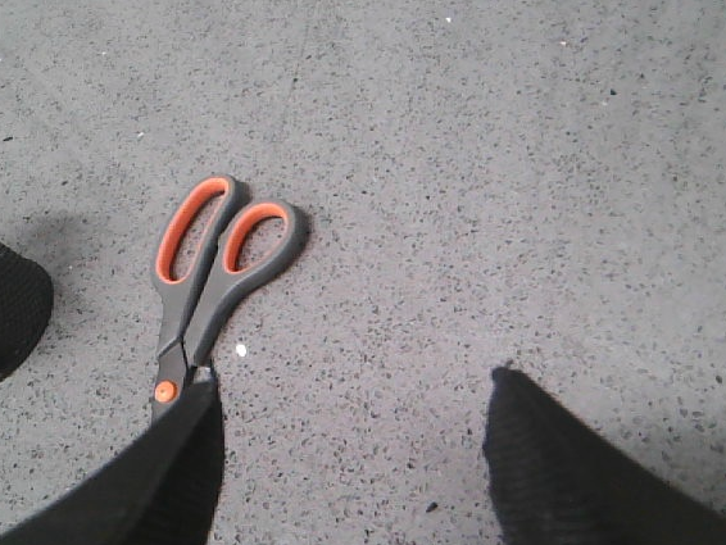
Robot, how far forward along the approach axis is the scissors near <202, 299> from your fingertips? roughly 18.3 cm
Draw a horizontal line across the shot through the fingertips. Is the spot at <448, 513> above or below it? below
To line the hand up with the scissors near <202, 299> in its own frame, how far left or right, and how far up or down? 7.5 cm to the left, then 6.0 cm down
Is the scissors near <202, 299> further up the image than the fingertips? yes
